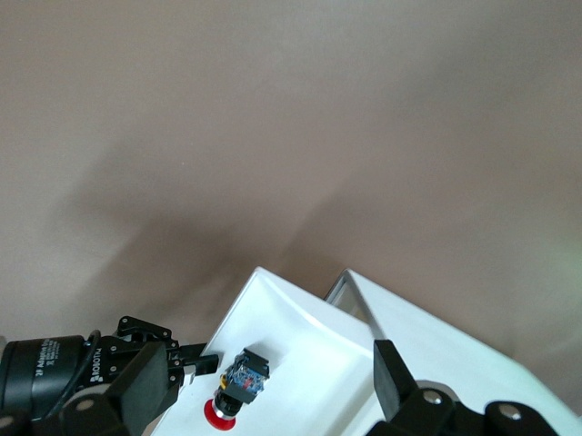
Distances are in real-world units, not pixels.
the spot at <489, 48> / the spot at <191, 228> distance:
45.7cm
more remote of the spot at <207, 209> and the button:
the spot at <207, 209>
